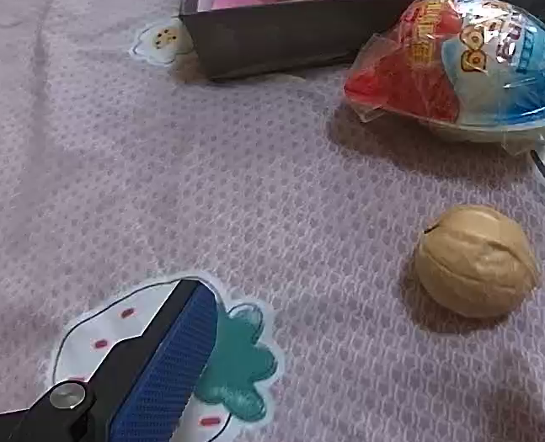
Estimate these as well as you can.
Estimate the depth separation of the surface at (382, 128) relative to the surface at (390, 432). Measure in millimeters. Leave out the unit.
53
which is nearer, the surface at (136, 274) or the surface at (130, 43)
surface at (136, 274)
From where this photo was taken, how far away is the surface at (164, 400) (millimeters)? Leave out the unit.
98
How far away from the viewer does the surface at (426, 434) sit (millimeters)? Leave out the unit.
128
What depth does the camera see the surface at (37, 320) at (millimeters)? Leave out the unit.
165
